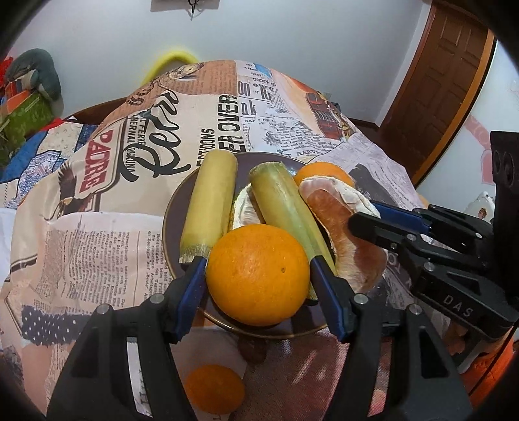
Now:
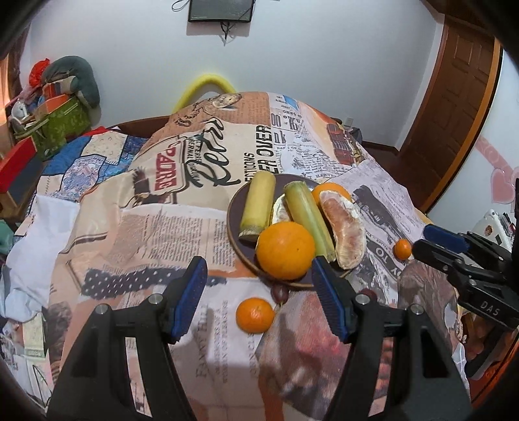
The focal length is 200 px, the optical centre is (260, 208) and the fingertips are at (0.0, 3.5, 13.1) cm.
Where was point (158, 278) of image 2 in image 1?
[77, 331]
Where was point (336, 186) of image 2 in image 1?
[329, 166]
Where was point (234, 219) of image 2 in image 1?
[172, 230]
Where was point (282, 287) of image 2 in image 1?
[253, 341]
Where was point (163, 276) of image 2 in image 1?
[82, 328]
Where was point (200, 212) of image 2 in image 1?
[128, 221]
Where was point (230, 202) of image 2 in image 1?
[169, 201]
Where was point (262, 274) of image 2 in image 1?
[219, 323]
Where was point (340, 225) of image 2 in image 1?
[340, 232]
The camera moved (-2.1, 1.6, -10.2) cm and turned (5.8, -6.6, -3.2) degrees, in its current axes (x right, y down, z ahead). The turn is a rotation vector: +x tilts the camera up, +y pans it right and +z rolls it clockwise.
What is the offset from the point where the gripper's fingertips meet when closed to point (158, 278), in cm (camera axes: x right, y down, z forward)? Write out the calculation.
In image 1: (77, 331)
Lens distortion: too large to triangulate
Depth by eye ≈ 18.7 cm
Right of the camera ≈ -11.1 cm
Down from the camera ≈ 7.6 cm
Offset = (right, down, depth) − fingertips = (-11.1, 7.6, 18.7) − (0.0, 3.5, 13.1) = (-11.1, 4.1, 5.6) cm
Between the fingers? no
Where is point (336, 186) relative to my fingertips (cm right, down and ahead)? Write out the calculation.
In image 1: (329, 166)
Lens distortion: small
With the camera's turn undone = (329, 166) rotated by (-5.8, 6.6, 3.2) degrees = (356, 190)
Shift in x = 356 − 336 = 20 px
Pixels from centre = 356 − 260 = 96 px
Depth = (focal length × move right − pixels from centre × move ahead) / shift = (200 × (-2.1) − 96 × (-10.2)) / 20 = (-420 − (-979.2)) / 20 = 559.2 / 20 = 28.0 cm
Right of the camera ≈ 11.2 cm
Down from the camera ≈ -3.3 cm
Offset = (right, down, depth) − fingertips = (11.2, -3.3, 28.0) − (0.0, 3.5, 13.1) = (11.2, -6.8, 14.9) cm
Between the fingers? no
